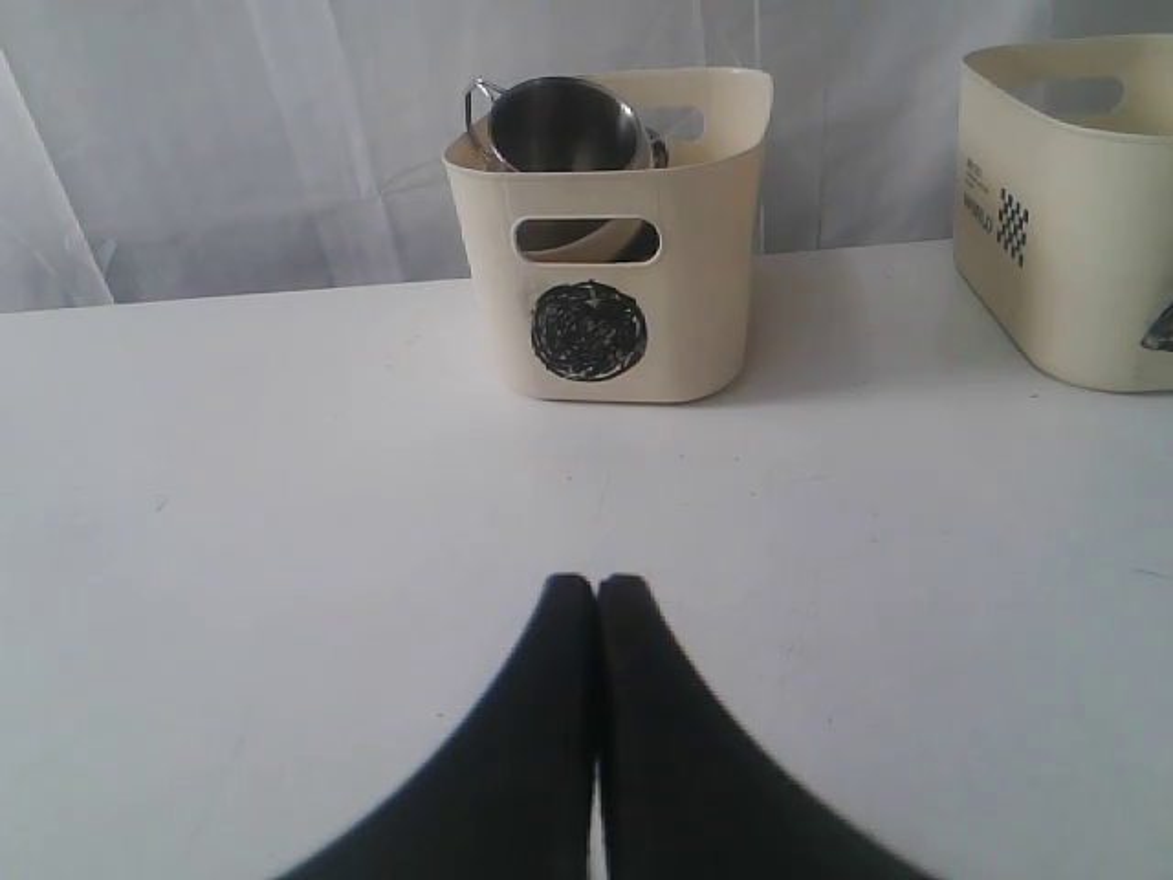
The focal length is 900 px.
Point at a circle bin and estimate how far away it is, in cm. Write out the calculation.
Position in the image: (649, 330)
Opposite edges: (462, 229), (752, 237)
Apparent size = sqrt((752 - 462)^2 + (237 - 229)^2) = 290 px
Physical size: about 15.6 cm
Distance from the camera = focal length * physical size / apparent size = 900 * 15.6 / 290 = 48.4 cm
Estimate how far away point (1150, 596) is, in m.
0.365
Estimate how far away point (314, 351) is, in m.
0.638
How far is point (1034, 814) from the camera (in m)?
0.286
